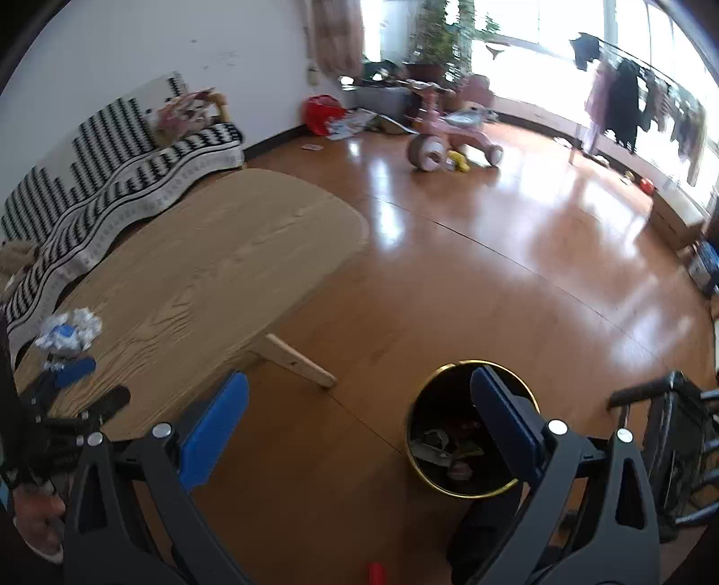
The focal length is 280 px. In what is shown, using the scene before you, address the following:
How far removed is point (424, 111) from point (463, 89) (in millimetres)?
383

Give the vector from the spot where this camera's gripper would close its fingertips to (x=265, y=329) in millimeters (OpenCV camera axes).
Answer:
(-117, 7, 191)

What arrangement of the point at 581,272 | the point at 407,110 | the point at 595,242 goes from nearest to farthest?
the point at 581,272
the point at 595,242
the point at 407,110

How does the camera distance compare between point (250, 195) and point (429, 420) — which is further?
point (429, 420)

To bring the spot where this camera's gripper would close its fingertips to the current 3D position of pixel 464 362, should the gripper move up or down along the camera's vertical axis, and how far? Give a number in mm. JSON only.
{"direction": "down", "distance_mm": 85}

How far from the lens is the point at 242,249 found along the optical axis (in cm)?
41.7

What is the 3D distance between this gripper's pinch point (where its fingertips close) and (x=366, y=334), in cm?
69.3

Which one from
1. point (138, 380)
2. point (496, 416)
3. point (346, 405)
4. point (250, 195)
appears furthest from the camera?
point (346, 405)

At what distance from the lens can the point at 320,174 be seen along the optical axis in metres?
1.537

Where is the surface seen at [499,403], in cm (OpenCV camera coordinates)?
(4.8, 3.8, 8.2)

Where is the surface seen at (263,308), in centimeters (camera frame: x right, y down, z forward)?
(-12.5, 1.9, 33.8)

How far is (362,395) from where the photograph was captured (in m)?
0.696

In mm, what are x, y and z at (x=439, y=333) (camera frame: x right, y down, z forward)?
(236, 118, 799)

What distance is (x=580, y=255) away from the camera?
0.962 meters

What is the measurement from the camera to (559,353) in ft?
2.295

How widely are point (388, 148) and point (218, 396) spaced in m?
1.988

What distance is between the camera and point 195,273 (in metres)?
0.393

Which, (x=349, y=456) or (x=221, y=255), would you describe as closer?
(x=221, y=255)

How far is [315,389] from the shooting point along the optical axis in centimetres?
71.4

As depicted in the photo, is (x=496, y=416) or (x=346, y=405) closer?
(x=496, y=416)

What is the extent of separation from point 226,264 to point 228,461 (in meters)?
0.550

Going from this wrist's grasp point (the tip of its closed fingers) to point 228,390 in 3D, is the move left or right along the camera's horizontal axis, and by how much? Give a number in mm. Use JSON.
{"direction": "left", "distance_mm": 51}

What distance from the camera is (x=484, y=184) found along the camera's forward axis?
4.439 feet

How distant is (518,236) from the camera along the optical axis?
41.80 inches

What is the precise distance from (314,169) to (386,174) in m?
0.472

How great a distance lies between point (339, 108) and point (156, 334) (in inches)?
90.11

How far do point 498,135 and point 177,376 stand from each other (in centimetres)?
269.9
